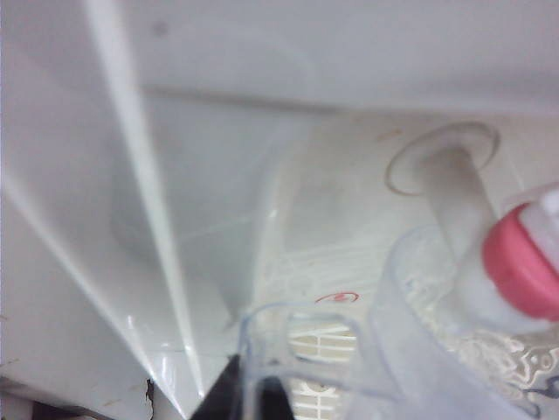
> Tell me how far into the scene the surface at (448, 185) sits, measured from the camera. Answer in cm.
Around 11.4cm.
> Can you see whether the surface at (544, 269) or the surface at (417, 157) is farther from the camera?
It would be the surface at (417, 157).
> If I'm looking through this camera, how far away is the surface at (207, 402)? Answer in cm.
7.8cm or so.
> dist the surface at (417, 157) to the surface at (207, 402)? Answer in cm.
I'd say 8.4cm.
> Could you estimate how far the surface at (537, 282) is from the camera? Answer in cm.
Roughly 7.6cm from the viewpoint.
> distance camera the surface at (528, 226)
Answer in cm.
It's about 7.8cm away.
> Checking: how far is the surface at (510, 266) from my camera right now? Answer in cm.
8.0cm, roughly.
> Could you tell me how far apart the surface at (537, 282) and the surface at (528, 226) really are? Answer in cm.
The distance is about 1.1cm.
